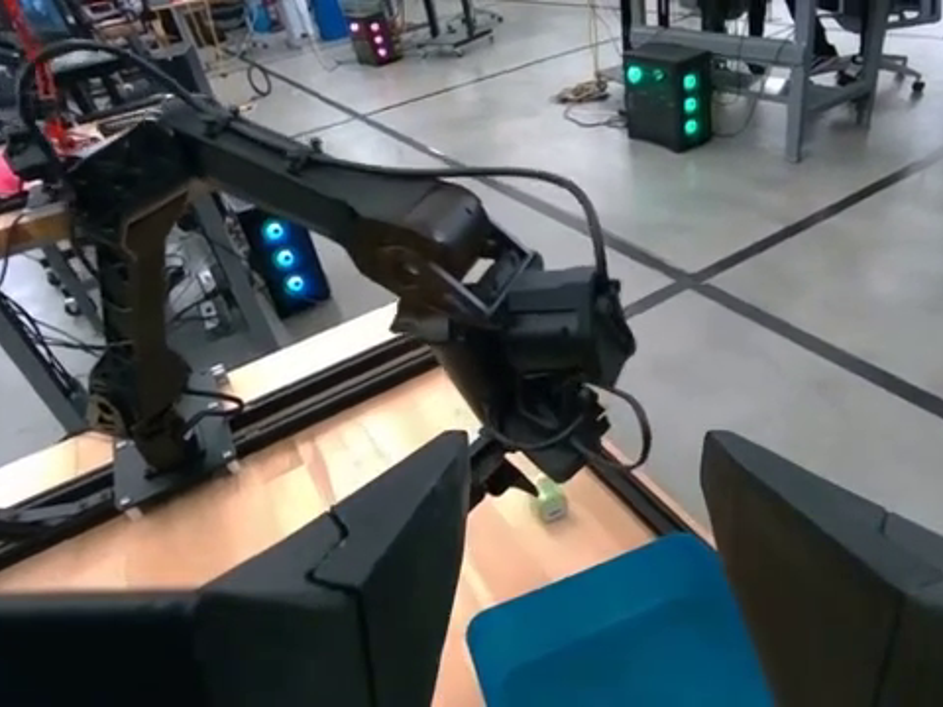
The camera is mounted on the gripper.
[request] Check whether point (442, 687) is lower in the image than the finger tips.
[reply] yes
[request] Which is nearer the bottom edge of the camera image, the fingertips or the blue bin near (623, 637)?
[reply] the blue bin near (623, 637)
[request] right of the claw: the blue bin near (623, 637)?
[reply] yes
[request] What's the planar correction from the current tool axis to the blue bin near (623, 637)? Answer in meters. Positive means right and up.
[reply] 0.057, -0.327
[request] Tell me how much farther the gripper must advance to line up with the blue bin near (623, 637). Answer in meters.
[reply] 0.287
